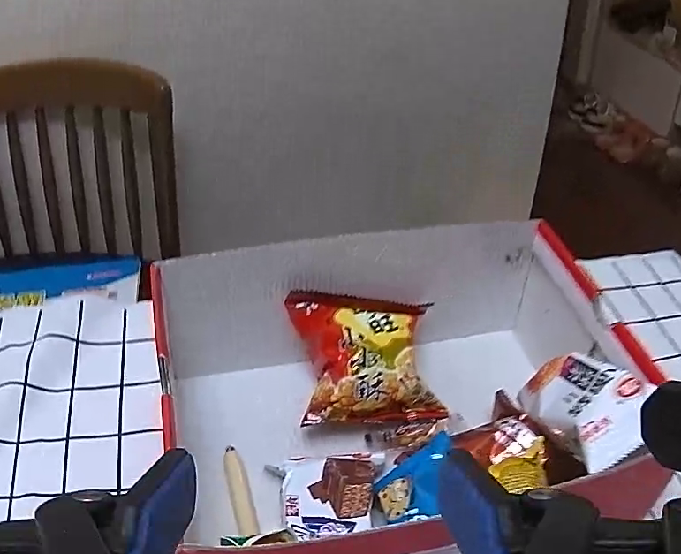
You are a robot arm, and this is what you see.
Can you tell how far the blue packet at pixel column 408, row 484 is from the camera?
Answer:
35.6 cm
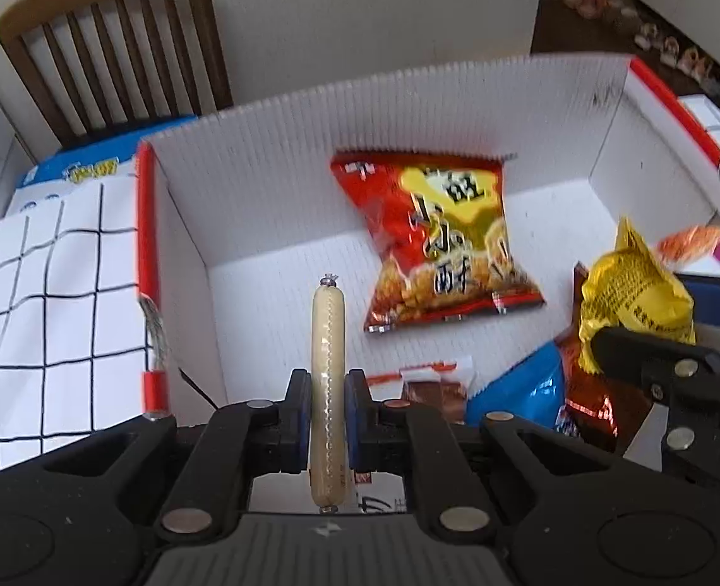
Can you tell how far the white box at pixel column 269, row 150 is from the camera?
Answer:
21.8 cm
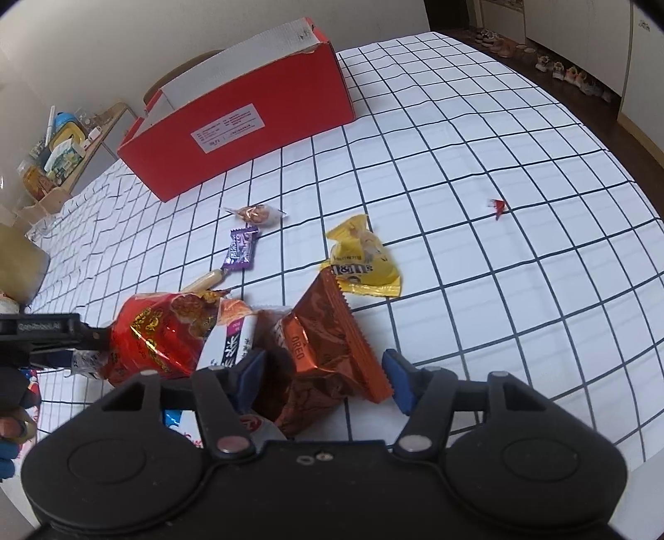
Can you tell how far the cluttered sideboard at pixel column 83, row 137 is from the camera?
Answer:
82.4 cm
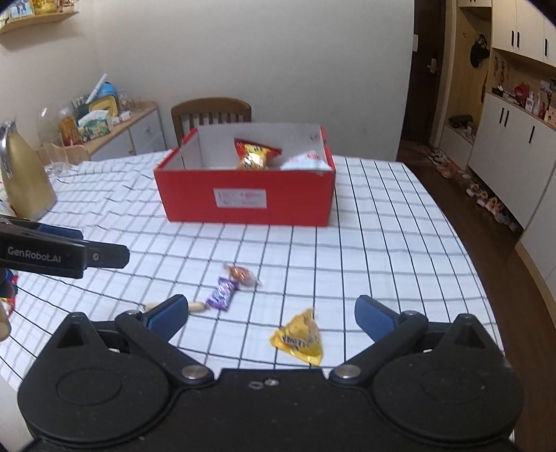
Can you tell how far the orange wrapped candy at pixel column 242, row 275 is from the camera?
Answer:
32.8 cm
